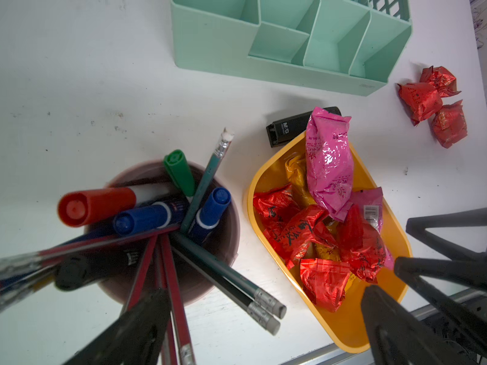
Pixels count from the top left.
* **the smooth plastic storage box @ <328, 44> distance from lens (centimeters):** 32.4
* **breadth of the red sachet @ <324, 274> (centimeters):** 4.5
